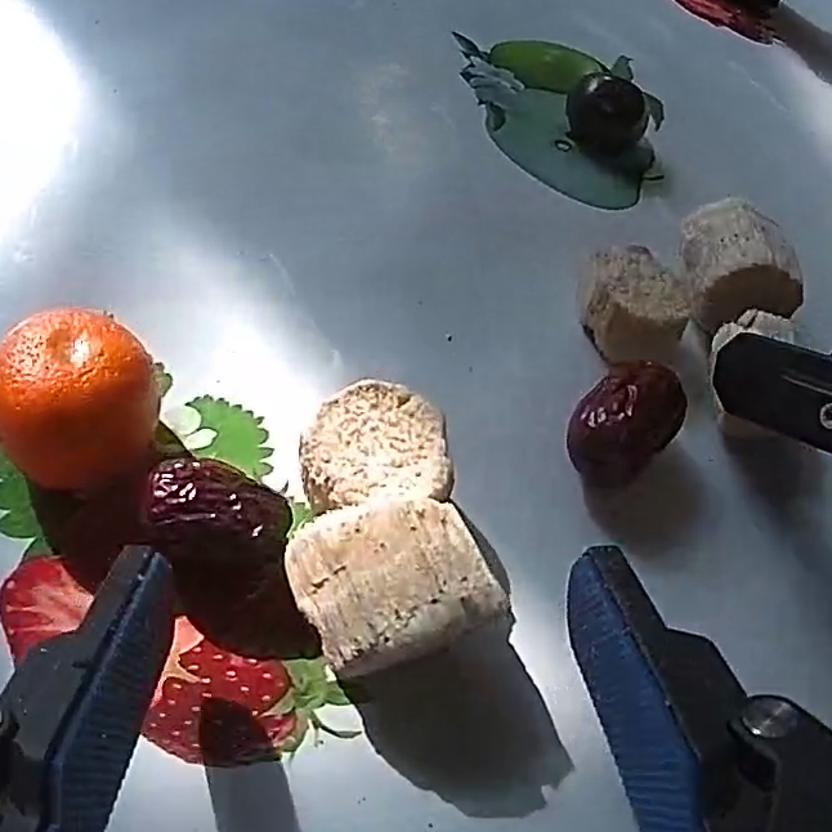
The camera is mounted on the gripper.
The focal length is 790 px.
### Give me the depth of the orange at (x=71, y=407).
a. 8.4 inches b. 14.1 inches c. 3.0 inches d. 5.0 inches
d. 5.0 inches

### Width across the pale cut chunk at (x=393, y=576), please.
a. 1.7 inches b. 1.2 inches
b. 1.2 inches

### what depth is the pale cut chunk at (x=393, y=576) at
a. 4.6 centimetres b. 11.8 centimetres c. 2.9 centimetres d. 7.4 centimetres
b. 11.8 centimetres

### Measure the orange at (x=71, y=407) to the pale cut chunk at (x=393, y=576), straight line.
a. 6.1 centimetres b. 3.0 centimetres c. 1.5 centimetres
a. 6.1 centimetres

